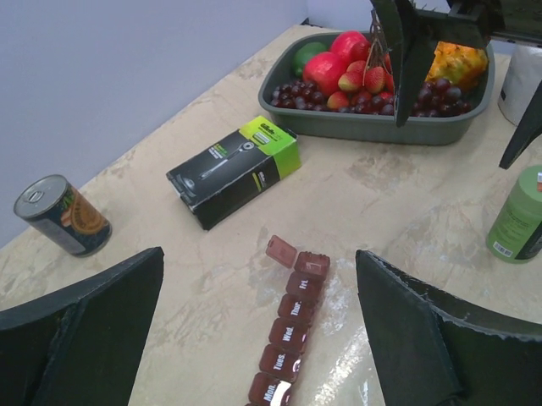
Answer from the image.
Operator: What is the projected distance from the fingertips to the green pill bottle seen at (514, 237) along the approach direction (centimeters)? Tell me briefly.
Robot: 11.5 cm.
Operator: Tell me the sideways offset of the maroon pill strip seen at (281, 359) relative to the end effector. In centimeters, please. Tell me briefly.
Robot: Maybe 1.3 cm to the right.
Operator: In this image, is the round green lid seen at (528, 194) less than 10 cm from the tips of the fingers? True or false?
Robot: false
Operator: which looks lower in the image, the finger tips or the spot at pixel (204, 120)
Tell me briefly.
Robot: In the image, the finger tips appear lower than the spot at pixel (204, 120).
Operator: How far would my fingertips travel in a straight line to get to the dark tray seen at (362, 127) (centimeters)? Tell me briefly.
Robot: Approximately 39.8 cm.
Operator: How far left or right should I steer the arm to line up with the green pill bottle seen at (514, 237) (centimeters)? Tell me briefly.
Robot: Around 25.1 cm to the right.
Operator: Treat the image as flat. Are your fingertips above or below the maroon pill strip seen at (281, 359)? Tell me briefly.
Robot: In the image, the fingertips are above the maroon pill strip seen at (281, 359).
